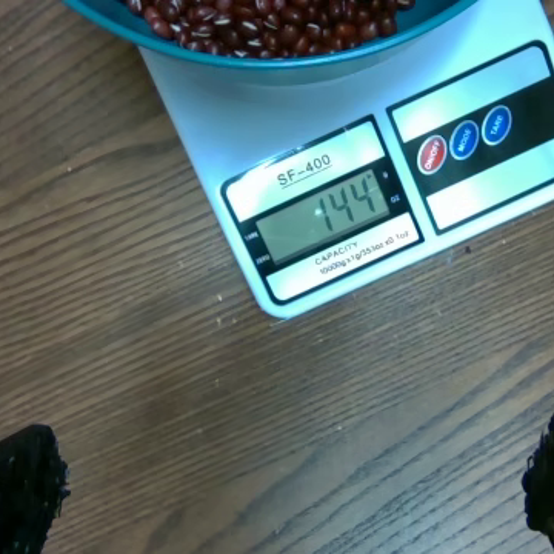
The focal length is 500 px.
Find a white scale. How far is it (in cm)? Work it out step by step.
Pixel: (360, 168)
Endpoints: (205, 189), (553, 37)
Apparent span = sqrt((553 - 205)^2 + (189 - 37)^2) = 380 px
Actual span ≈ 15.2 cm
Depth = focal length * actual span / apparent span = 500 * 15.2 / 380 = 20.0 cm
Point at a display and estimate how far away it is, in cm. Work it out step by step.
Pixel: (340, 208)
Endpoints: (265, 242), (380, 191)
Apparent span = sqrt((380 - 265)^2 + (242 - 191)^2) = 126 px
Actual span ≈ 5.2 cm
Depth = focal length * actual span / apparent span = 500 * 5.2 / 126 = 20.6 cm
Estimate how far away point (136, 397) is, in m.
0.227
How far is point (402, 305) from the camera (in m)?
0.225
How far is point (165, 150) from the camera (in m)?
0.221
